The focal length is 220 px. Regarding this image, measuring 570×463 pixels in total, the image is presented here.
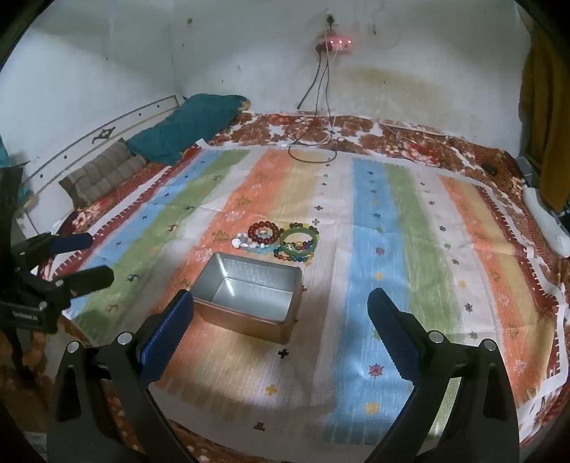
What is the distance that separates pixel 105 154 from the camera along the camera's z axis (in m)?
0.672

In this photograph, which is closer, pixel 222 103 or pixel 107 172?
pixel 107 172

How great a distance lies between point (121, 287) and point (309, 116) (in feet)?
3.401

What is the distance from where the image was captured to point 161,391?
20.4 centimetres

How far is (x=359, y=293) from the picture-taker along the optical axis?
0.335 meters

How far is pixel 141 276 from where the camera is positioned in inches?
14.22

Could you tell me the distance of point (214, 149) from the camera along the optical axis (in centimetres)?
84.1

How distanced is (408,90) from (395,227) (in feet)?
2.643

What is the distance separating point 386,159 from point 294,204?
45.9 centimetres

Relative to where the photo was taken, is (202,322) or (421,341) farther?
(202,322)

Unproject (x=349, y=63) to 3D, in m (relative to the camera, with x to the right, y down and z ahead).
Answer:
(0.305, -0.791, 0.761)

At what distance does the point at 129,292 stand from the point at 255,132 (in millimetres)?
838

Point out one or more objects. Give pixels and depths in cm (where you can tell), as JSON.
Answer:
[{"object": "striped cloth", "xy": [392, 249], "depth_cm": 40.0}, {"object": "open metal tin", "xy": [249, 296], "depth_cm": 33.9}, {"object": "brown cushion", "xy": [103, 175], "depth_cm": 63.8}, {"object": "green bangle", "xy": [298, 239]}, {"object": "white stone bracelet", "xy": [244, 242]}, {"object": "dark red bead bracelet", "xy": [264, 232]}]

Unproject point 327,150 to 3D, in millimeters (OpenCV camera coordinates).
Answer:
(166, -316, 780)

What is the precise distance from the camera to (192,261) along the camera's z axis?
388 mm

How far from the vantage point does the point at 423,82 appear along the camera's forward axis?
68.9cm

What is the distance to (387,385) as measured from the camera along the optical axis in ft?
0.704

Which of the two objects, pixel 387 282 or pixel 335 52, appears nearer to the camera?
pixel 387 282
